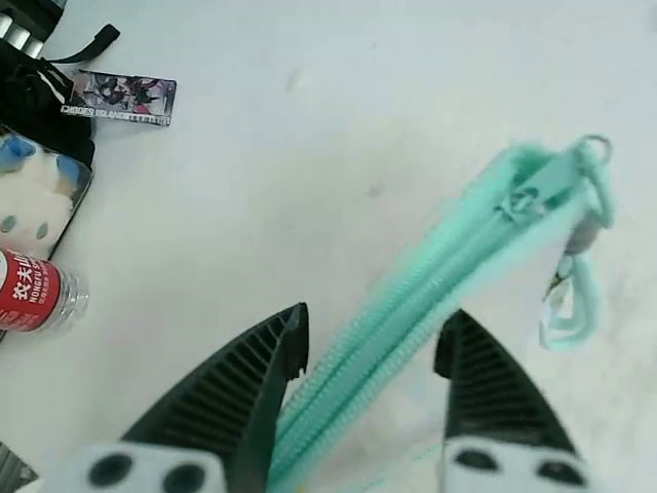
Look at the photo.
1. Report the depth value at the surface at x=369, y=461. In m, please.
Its depth is about 0.316 m.
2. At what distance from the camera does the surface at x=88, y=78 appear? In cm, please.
Depth: 44.8 cm.
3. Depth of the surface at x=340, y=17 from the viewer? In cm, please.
Its depth is about 42.4 cm.
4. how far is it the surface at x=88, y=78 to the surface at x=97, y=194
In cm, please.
My estimate is 11.2 cm.
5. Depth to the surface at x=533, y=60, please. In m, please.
The surface at x=533, y=60 sits about 0.355 m away.
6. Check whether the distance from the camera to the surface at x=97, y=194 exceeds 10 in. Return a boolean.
True
